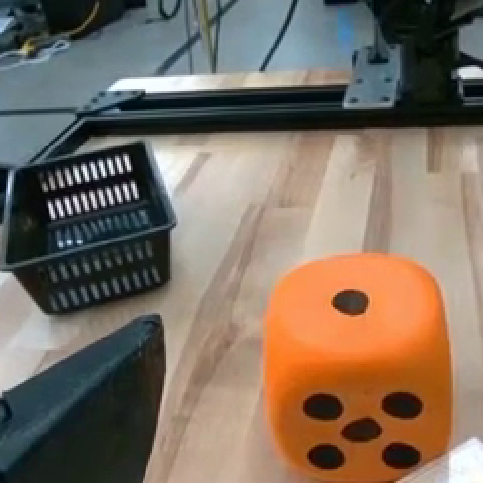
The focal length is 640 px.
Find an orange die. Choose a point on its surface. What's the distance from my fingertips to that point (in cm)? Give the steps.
Where the fingertips would meet: pixel (356, 339), depth ≈ 11.0 cm
Orange die: pixel (355, 359), depth ≈ 26.0 cm
Forward = object depth - fingertip depth = 26.0 - 11.0 = 15.0 cm
Right of the fingertips ≈ 1.3 cm
Down from the fingertips ≈ 3.4 cm
Total distance = √(forward² + right² + down²) = √(15.0² + 1.3² + 3.4²) = 15.4 cm
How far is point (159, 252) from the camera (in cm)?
42.6
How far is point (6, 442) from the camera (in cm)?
6.4
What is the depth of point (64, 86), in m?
3.563
